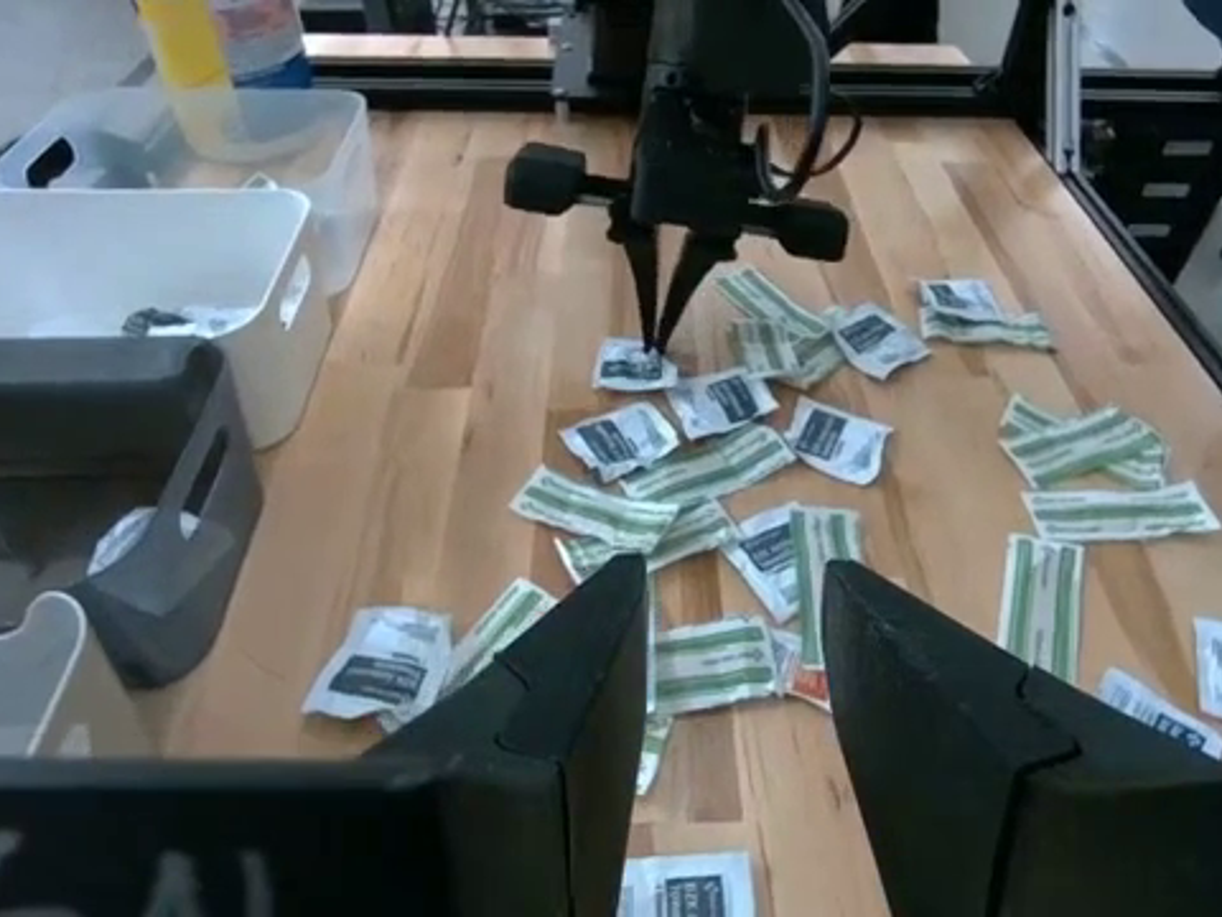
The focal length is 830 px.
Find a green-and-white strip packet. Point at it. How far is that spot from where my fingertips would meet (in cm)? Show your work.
Where the fingertips would meet: at (749, 609), depth ~ 11.0 cm
Green-and-white strip packet: at (1042, 582), depth ~ 38.7 cm
Ahead = object depth - fingertip depth = 38.7 - 11.0 = 27.7 cm
Right of the fingertips ~ 16.4 cm
Down from the fingertips ~ 3.6 cm
Straight-line distance = sqrt(ahead**2 + right**2 + down**2) = sqrt(27.7**2 + 16.4**2 + 3.6**2) = 32.4 cm
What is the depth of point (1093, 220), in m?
0.632
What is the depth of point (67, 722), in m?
0.253
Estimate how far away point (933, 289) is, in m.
0.551
